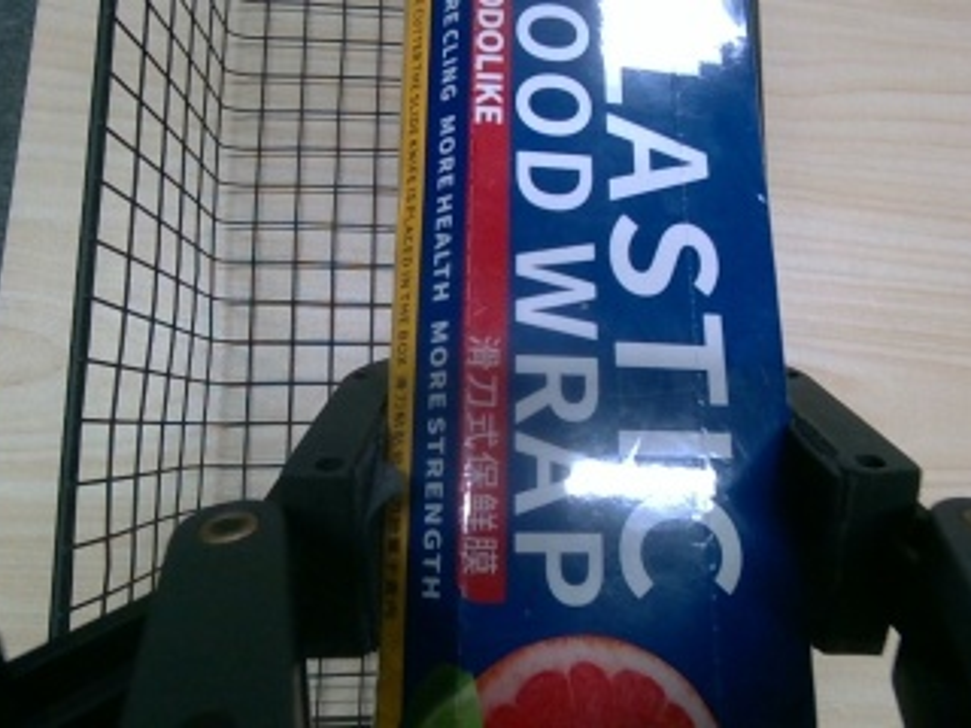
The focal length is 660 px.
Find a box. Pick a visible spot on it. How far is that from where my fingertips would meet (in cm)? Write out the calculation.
Where the fingertips would meet: at (563, 408), depth ~ 11.4 cm
Box: at (593, 580), depth ~ 7.5 cm
Ahead = object depth - fingertip depth = 7.5 - 11.4 = -3.9 cm
Right of the fingertips ~ 0.0 cm
Down from the fingertips ~ 1.7 cm
Distance = sqrt(ahead**2 + right**2 + down**2) = sqrt((-3.9)**2 + 0.0**2 + 1.7**2) = 4.3 cm
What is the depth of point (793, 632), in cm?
7.6
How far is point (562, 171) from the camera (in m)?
0.087
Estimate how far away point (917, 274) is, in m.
0.239
